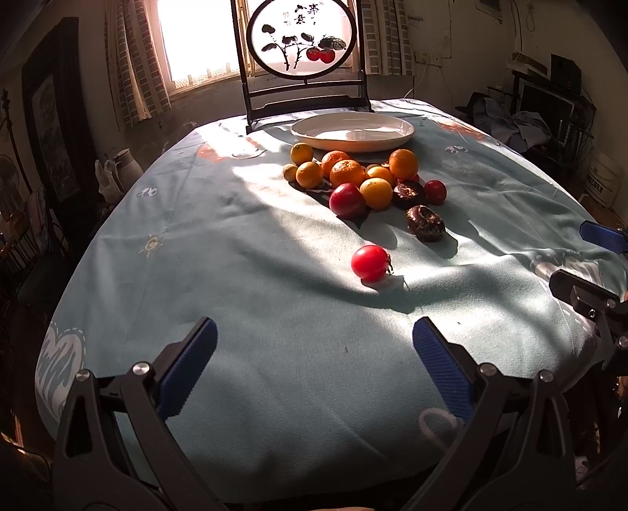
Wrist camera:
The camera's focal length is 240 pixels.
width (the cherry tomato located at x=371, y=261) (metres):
0.031
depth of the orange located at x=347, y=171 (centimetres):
28.6
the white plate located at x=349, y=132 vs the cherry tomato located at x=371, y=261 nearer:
cherry tomato
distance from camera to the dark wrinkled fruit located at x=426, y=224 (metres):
0.219
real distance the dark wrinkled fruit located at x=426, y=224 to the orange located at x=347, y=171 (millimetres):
120
